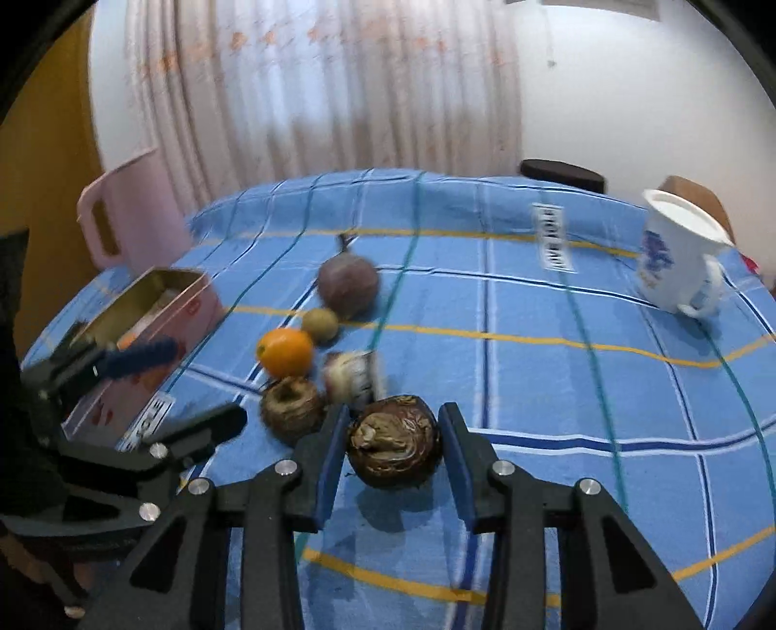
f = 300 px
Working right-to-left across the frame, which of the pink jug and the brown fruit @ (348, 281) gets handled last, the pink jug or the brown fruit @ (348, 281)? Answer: The pink jug
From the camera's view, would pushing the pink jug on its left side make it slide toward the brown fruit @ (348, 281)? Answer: Yes
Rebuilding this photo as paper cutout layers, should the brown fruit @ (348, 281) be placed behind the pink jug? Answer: No
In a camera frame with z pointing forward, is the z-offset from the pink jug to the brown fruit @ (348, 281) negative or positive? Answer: Negative
